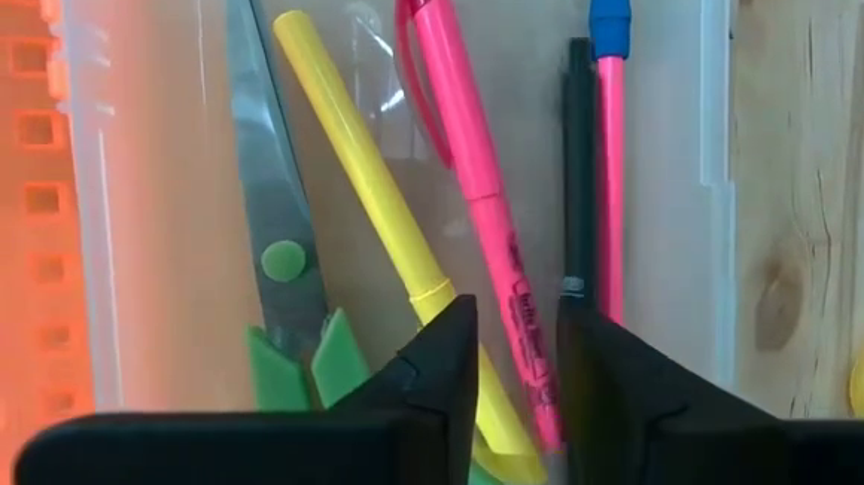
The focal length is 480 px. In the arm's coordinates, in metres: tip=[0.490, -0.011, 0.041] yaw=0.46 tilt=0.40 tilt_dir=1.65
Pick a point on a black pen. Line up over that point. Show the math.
Black pen: at (578, 174)
Where the gripper would land: (506, 310)
Offset right in the picture ≈ 0.020 m
Offset up in the picture ≈ 0.037 m
Picture right, in the arm's axes = (cos(yaw), sin(yaw)) = (cos(0.46), sin(0.46)) = (0.896, 0.444)
Picture up, in the arm's axes = (-sin(yaw), cos(yaw)) = (-0.444, 0.896)
Move = offset right * picture right + offset up * picture up = 0.020 * (0.896, 0.444) + 0.037 * (-0.444, 0.896) = (0.001, 0.042) m
Goal = tip + move = (0.490, -0.011) + (0.001, 0.042) = (0.491, 0.031) m
Length of the move = sqrt(0.001^2 + 0.042^2) = 0.042 m
Lined up to begin with (within 0.02 m)? 0.042 >= 0.02, so no
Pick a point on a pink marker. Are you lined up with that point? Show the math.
Pink marker: at (493, 225)
Where the gripper would land: (506, 310)
Offset right in the picture ≈ -0.004 m
Offset up in the picture ≈ 0.023 m
Picture right, in the arm's axes = (cos(yaw), sin(yaw)) = (cos(0.46), sin(0.46)) = (0.896, 0.444)
Picture up, in the arm's axes = (-sin(yaw), cos(yaw)) = (-0.444, 0.896)
Move = offset right * picture right + offset up * picture up = -0.004 * (0.896, 0.444) + 0.023 * (-0.444, 0.896) = (-0.014, 0.019) m
Goal = tip + move = (0.490, -0.011) + (-0.014, 0.019) = (0.476, 0.008) m
Length of the move = sqrt((-0.014)^2 + 0.019^2) = 0.024 m
Lined up (within 0.02 m)? 0.024 >= 0.02, so no
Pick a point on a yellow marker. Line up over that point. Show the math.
Yellow marker: at (380, 219)
Where the gripper would land: (506, 310)
Offset right in the picture ≈ -0.033 m
Offset up in the picture ≈ 0.024 m
Picture right, in the arm's axes = (cos(yaw), sin(yaw)) = (cos(0.46), sin(0.46)) = (0.896, 0.444)
Picture up, in the arm's axes = (-sin(yaw), cos(yaw)) = (-0.444, 0.896)
Move = offset right * picture right + offset up * picture up = -0.033 * (0.896, 0.444) + 0.024 * (-0.444, 0.896) = (-0.040, 0.007) m
Goal = tip + move = (0.490, -0.011) + (-0.040, 0.007) = (0.450, -0.004) m
Length of the move = sqrt((-0.040)^2 + 0.007^2) = 0.041 m
Lined up to begin with (within 0.02 m)? 0.041 >= 0.02, so no
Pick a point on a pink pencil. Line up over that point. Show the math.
Pink pencil: at (610, 145)
Where the gripper would land: (506, 310)
Offset right in the picture ≈ 0.029 m
Offset up in the picture ≈ 0.046 m
Picture right, in the arm's axes = (cos(yaw), sin(yaw)) = (cos(0.46), sin(0.46)) = (0.896, 0.444)
Picture up, in the arm's axes = (-sin(yaw), cos(yaw)) = (-0.444, 0.896)
Move = offset right * picture right + offset up * picture up = 0.029 * (0.896, 0.444) + 0.046 * (-0.444, 0.896) = (0.006, 0.054) m
Goal = tip + move = (0.490, -0.011) + (0.006, 0.054) = (0.496, 0.043) m
Length of the move = sqrt(0.006^2 + 0.054^2) = 0.054 m
Lined up to begin with (within 0.02 m)? 0.054 >= 0.02, so no
